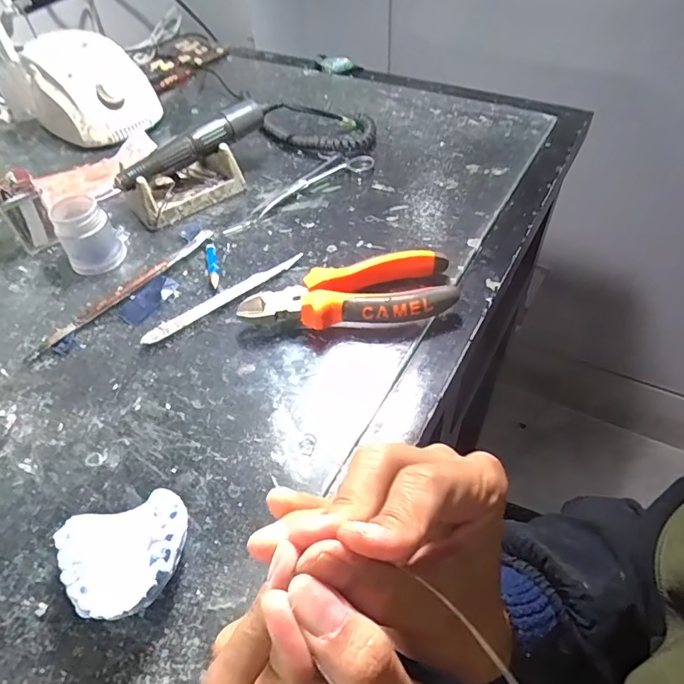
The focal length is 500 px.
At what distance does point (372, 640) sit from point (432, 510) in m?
0.041

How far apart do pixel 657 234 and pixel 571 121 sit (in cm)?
45.2

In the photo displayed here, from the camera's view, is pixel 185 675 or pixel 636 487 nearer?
pixel 185 675

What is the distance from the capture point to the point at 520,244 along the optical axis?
0.409 m

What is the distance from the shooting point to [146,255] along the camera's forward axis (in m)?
0.422

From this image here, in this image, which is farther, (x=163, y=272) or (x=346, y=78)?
(x=346, y=78)

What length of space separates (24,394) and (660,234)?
95.4cm

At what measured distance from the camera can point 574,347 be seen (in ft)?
3.307

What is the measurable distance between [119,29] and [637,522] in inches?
33.85

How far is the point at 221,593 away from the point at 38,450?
14.9 cm

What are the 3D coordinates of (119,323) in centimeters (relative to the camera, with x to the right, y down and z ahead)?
(-16.5, -1.3, 36.9)

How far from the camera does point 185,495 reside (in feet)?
0.926

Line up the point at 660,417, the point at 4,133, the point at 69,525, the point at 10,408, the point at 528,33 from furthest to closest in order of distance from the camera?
the point at 660,417 → the point at 528,33 → the point at 4,133 → the point at 10,408 → the point at 69,525

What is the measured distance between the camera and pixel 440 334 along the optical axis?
352mm

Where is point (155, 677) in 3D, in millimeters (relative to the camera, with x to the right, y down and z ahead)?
(-85, 153, 228)

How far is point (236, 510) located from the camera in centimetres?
27.6

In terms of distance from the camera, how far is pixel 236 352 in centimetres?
34.9

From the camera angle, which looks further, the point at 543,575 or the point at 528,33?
the point at 528,33

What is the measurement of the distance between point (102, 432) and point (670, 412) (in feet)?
3.570

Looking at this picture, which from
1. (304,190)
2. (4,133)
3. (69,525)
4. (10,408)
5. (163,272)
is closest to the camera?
(69,525)

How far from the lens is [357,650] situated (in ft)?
0.429

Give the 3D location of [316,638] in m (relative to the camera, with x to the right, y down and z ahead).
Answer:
(-0.007, 0.079, 0.133)

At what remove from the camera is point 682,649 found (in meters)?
0.229
